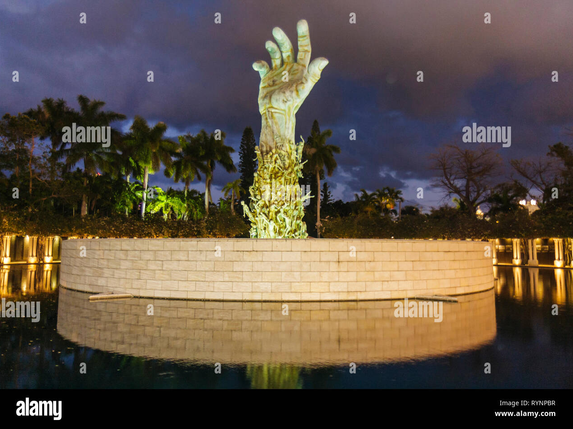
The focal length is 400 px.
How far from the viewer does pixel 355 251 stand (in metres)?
10.2

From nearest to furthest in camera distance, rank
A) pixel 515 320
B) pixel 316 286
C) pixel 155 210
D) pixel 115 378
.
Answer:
pixel 115 378
pixel 515 320
pixel 316 286
pixel 155 210

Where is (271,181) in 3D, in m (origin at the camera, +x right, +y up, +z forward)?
(-0.54, 1.18, 14.18)

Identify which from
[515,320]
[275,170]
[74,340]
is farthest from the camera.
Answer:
[275,170]

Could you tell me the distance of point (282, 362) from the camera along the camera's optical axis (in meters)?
5.16

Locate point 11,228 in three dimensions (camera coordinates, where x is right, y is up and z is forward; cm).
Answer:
(-1727, -89, 2533)

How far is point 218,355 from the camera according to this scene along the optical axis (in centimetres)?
553

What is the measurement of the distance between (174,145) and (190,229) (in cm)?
1494

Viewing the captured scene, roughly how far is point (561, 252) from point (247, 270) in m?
24.2

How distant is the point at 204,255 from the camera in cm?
1010

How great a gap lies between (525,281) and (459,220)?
13954 millimetres

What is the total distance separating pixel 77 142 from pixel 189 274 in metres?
27.5

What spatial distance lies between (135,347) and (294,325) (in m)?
2.83

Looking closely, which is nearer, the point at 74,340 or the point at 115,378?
the point at 115,378

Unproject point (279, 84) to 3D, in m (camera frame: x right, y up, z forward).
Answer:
(-0.27, 4.79, 14.86)

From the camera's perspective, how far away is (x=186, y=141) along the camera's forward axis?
39920mm

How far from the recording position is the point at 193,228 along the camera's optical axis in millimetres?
24365

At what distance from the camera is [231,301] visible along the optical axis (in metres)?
9.94

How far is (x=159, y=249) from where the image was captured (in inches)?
410

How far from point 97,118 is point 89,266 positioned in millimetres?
26044

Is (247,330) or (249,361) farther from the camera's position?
(247,330)

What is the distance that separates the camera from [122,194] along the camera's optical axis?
121ft

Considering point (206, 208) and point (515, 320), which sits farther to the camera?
point (206, 208)
